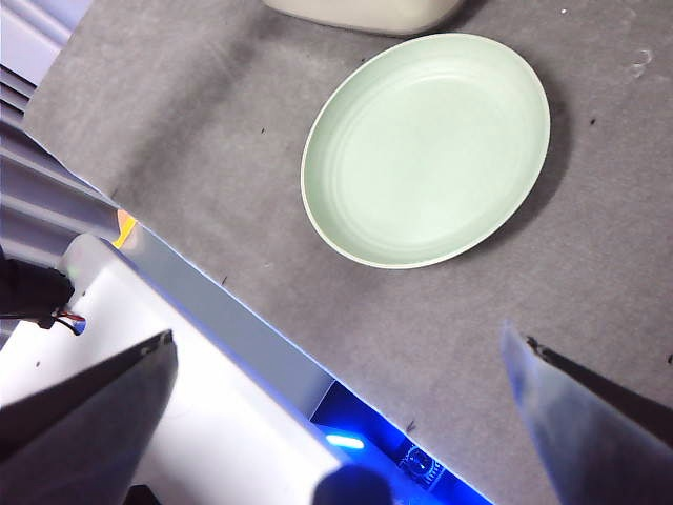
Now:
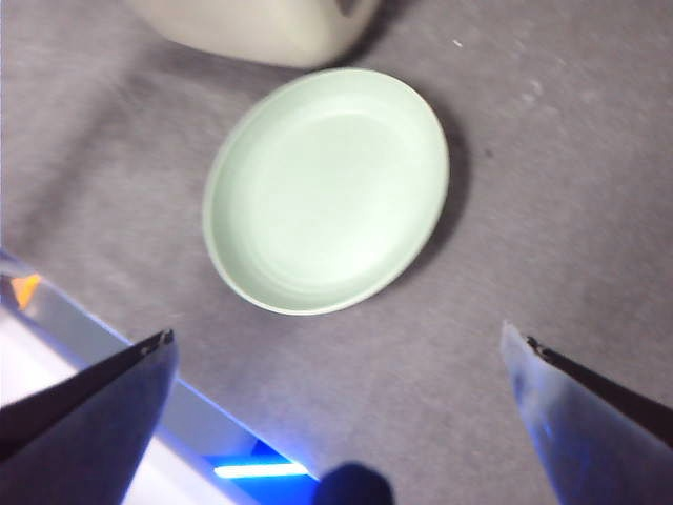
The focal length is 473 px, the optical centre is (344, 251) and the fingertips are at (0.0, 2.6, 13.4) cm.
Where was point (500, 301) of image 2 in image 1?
[596, 270]
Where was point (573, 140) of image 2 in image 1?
out of view
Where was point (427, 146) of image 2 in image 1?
[527, 113]
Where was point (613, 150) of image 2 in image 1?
out of view
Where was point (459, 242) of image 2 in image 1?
[556, 208]
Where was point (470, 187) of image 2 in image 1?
[571, 154]
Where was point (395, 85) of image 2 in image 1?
[498, 50]
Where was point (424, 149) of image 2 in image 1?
[523, 116]
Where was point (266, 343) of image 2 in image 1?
[352, 295]
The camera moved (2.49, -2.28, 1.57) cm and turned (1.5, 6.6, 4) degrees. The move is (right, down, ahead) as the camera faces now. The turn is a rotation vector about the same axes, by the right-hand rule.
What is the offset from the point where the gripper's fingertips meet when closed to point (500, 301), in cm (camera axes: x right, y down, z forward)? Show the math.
Same point in image 1: (596, 270)
Lens distortion: small
With the camera's turn undone = (596, 270) rotated by (-1.5, -6.6, -4) degrees = (531, 266)
Shift in y = 266 - 301 = -35 px
Pixels from centre = 266 - 251 = 15 px
Depth = (focal length · move down - pixels from centre · move ahead) / shift = (473 · (-2.28) - 15 · 1.57) / (-35) = (-1078.44 - 23.55) / (-35) = -1101.99 / (-35) = 31.5 cm
Right of the camera = (x - centre x) · depth / focal length = (500 - 344) · 31.5 / 473 = 10.4 cm
Down from the camera = (y - centre y) · depth / focal length = (301 - 251) · 31.5 / 473 = 3.3 cm
From the fingertips = (right, down, depth) - fingertips = (10.4, 3.3, 31.5) - (0.0, 2.6, 13.4) = (10.4, 0.7, 18.1) cm
Between the fingers? no
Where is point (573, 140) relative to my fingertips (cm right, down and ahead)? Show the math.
Same point in image 1: out of view, so can't triangulate
Estimated depth ≈ 31.4 cm
Right of the camera = (x - centre x) · depth / focal length = (573 - 344) · 31.4 / 473 = 15.2 cm
Down from the camera = (y - centre y) · depth / focal length = (140 - 251) · 31.4 / 473 = -7.4 cm
From the fingertips = (right, down, depth) - fingertips = (15.2, -7.4, 31.4) - (0.0, 2.6, 13.4) = (15.2, -10.0, 18.0) cm
Between the fingers? no
